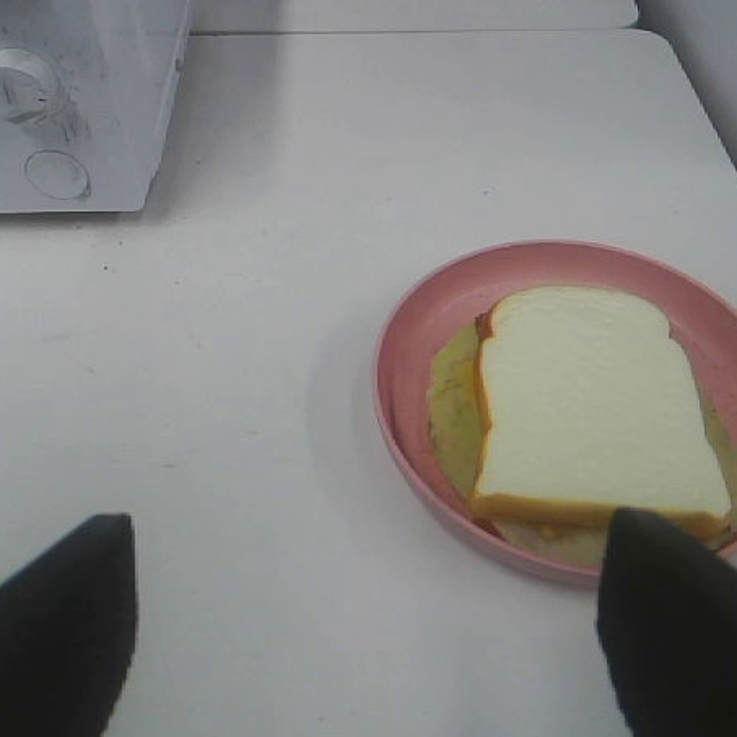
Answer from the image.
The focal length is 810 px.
Before grasping the small round button located at column 56, row 174, does the gripper need to go left? Write 1 for yes and 0 for no. 1
If the end effector travels 60 cm straight along where it's pointed, does it stop short of the small round button located at column 56, row 174? Write 1 for yes and 0 for no. 0
Operator question: is the round pink plate located at column 736, row 366 to the gripper's left in this view? Write 1 for yes and 0 for no. 0
